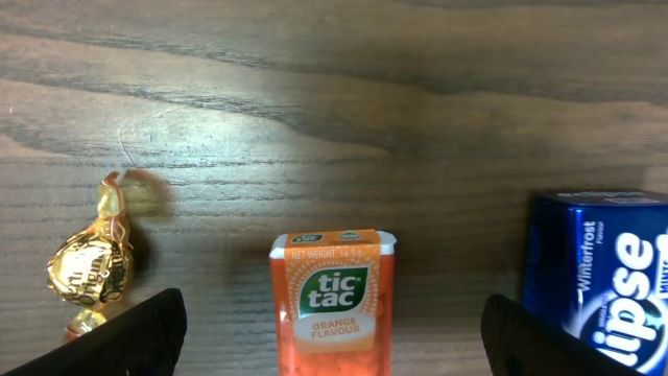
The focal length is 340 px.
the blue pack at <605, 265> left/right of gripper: right
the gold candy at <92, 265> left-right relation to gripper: left
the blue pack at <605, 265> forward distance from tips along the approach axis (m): 0.013
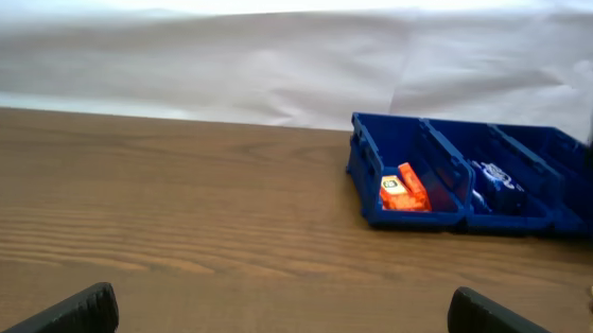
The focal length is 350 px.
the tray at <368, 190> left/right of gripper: right
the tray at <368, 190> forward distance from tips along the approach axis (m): 0.290
